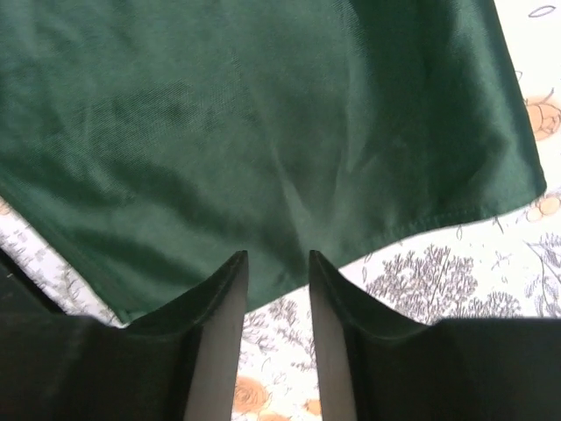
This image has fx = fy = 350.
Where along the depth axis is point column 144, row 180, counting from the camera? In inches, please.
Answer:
6.8in
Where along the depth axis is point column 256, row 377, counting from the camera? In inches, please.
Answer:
9.2in
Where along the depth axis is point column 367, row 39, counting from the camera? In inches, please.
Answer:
5.5in
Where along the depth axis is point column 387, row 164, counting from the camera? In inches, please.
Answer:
6.4in
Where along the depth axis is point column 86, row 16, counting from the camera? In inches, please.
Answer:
5.6in
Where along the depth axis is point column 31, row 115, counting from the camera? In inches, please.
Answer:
6.4in
